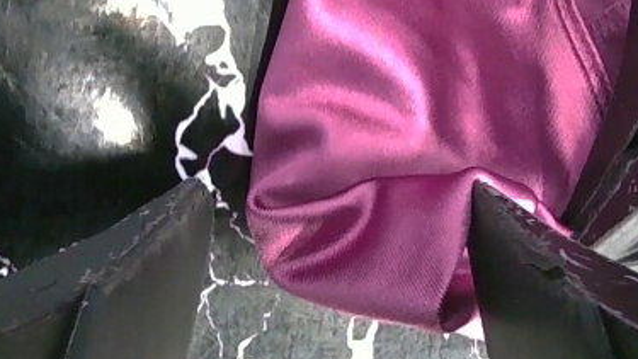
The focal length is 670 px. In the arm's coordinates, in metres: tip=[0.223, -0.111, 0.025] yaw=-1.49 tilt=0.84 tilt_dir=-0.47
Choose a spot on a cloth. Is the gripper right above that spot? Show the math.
Cloth: at (450, 48)
Going straight down, the gripper lands at: (324, 193)
Error right in the image ≈ 0.039 m
Error up in the image ≈ 0.032 m
Image right, in the arm's axes = (cos(yaw), sin(yaw)) = (cos(-1.49), sin(-1.49)) = (0.081, -0.997)
Image up, in the arm's axes = (-sin(yaw), cos(yaw)) = (0.997, 0.081)
Move = error right × image right + error up × image up = 0.039 × (0.081, -0.997) + 0.032 × (0.997, 0.081) = (0.035, -0.036) m
Goal = tip + move = (0.223, -0.111) + (0.035, -0.036) = (0.258, -0.147) m
Distance to move = √(0.035² + (-0.036)²) = 0.050 m
Lined up (within 0.02 m)? 0.050 ≥ 0.02, so no
